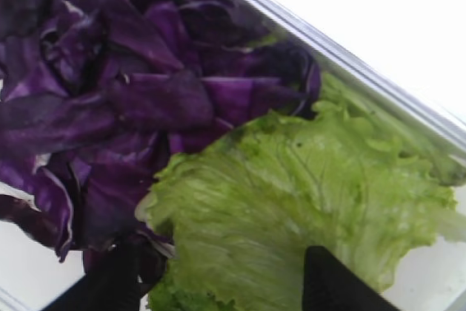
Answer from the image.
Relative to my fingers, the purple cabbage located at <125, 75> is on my left.
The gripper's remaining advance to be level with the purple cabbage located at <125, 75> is 3.7 cm.
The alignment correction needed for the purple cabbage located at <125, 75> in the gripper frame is 3.3 cm to the left and 4.6 cm up.
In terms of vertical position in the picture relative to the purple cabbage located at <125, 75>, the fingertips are further down.
